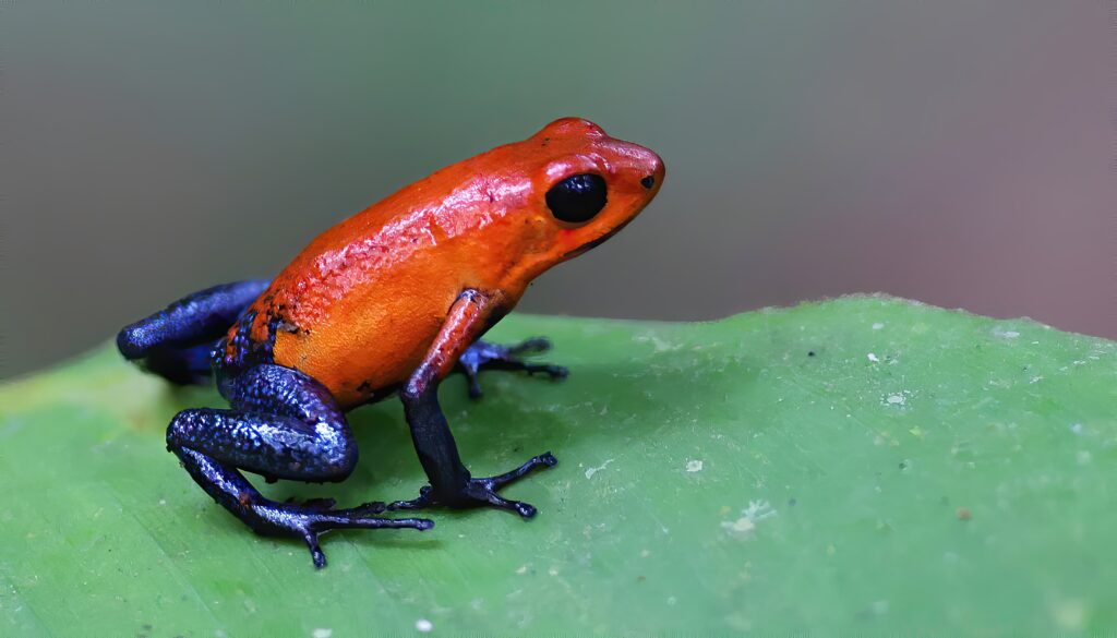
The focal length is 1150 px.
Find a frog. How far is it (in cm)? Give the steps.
Location: (388, 327)
Endpoints: (188, 470), (648, 148)
Span in the image = sqrt((648 - 188)^2 + (470 - 148)^2) = 562 px
Physical span ≈ 2.5 cm
Distance = focal length * physical span / span in the image = 1150 * 2.5 / 562 = 5.1 cm
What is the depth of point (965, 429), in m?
0.042
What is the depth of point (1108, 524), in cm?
3.7
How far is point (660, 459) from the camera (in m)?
0.046
